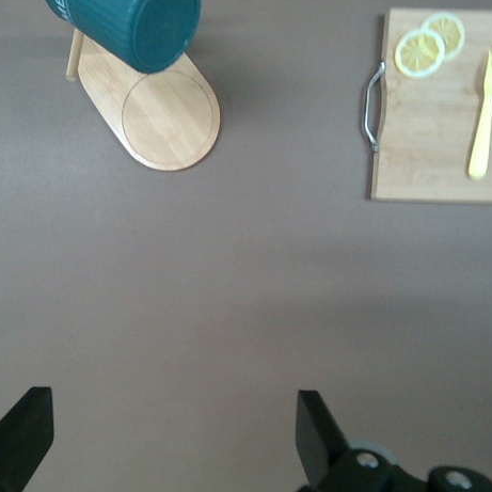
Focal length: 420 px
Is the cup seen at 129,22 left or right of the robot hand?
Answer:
left
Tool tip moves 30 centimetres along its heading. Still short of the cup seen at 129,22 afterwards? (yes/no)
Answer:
No
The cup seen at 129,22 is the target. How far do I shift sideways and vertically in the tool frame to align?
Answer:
3.8 centimetres to the left; 20.8 centimetres up
